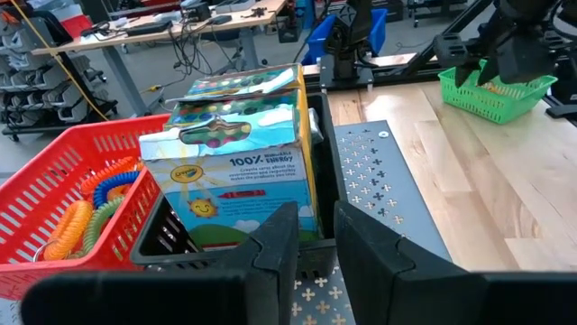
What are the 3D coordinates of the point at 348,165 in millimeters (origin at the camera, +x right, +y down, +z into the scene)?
(95, 1, 483)

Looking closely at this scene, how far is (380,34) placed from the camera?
185.1 centimetres

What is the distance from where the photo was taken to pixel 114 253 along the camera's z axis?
0.517 feet

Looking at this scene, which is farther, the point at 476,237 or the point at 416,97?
the point at 416,97

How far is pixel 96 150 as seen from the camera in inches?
10.79

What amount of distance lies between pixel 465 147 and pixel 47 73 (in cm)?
289.7

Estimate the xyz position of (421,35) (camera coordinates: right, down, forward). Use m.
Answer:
(1.372, -1.359, 3.048)

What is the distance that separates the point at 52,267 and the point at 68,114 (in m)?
2.994

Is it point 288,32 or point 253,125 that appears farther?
point 288,32

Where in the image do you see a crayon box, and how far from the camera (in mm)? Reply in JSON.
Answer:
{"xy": [229, 171], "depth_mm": 131}

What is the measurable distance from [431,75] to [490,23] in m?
0.258

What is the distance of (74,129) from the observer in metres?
0.264

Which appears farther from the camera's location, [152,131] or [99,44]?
[99,44]

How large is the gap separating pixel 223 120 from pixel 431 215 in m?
0.341

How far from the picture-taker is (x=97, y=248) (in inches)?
5.81

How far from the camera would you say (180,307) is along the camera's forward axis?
35 millimetres

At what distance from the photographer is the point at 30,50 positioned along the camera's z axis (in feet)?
6.773

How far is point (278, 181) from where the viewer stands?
13.3 cm
